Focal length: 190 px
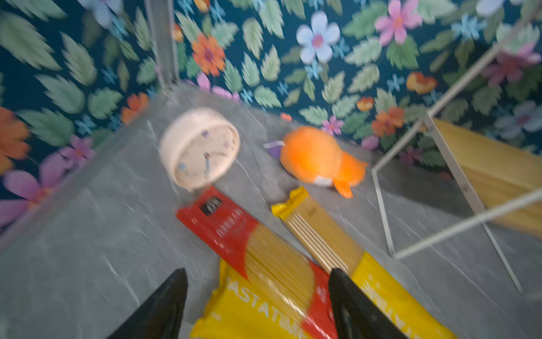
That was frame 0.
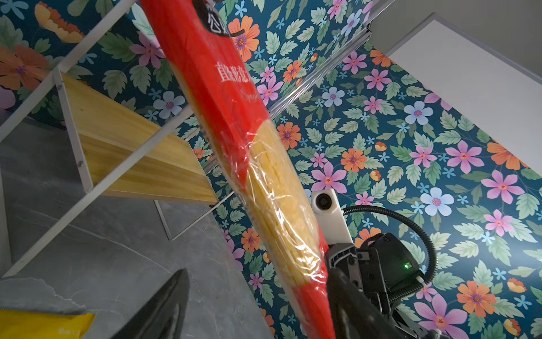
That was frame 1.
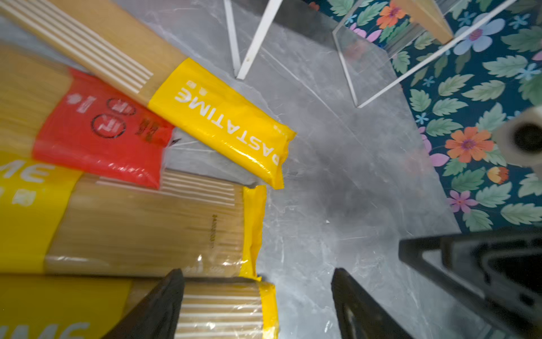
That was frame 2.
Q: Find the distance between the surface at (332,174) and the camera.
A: about 12.0 in
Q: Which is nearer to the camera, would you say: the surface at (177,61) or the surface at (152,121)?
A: the surface at (152,121)
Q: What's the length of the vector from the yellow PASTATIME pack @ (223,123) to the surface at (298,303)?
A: about 8.0 in
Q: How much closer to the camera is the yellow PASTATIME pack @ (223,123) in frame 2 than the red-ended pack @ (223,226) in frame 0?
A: 3.0 in
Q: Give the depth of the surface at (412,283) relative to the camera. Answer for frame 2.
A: about 12.4 in
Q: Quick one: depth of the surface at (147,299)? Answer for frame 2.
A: about 2.8 in
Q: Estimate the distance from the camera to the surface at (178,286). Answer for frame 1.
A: about 3.1 in
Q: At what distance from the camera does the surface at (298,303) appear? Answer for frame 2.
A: about 8.2 in
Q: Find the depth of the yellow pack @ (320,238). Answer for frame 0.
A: about 12.4 in
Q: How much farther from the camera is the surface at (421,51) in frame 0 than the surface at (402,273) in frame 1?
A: 4.5 in
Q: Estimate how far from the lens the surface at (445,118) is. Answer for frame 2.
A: about 21.6 in
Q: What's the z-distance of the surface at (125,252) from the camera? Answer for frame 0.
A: about 10.4 in
